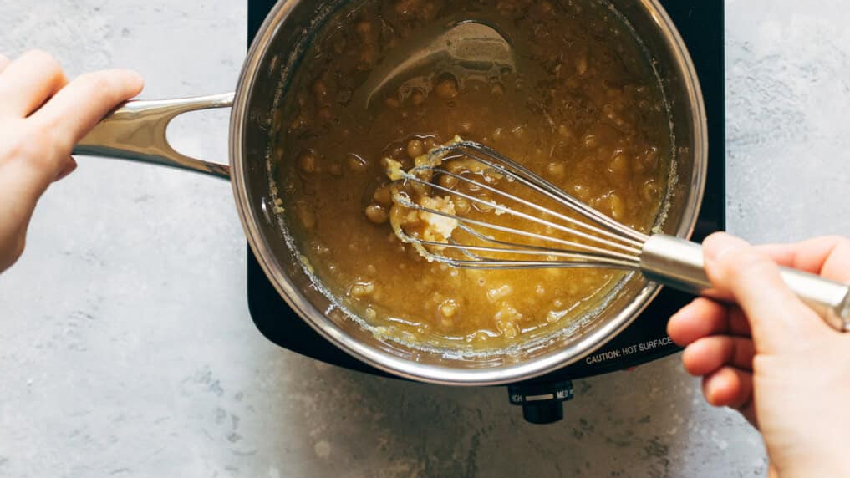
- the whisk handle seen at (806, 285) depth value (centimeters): 44
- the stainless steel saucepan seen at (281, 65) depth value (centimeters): 54
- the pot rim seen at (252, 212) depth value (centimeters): 52
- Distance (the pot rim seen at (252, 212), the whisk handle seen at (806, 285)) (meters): 0.24
